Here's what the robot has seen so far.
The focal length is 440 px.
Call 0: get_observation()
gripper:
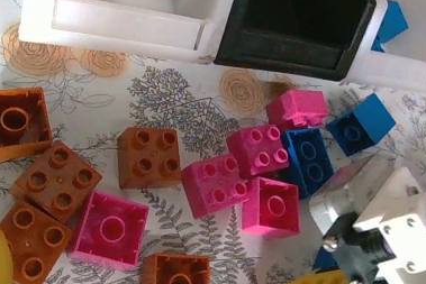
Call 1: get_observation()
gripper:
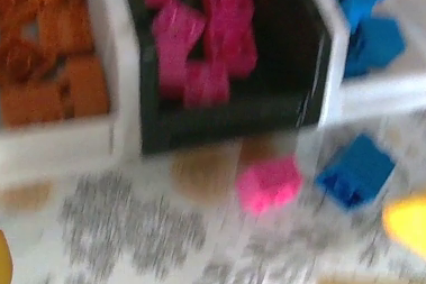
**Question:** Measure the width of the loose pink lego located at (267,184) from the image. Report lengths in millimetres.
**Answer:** 42 mm.

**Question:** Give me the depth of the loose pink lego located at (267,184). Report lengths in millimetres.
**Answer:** 260 mm.

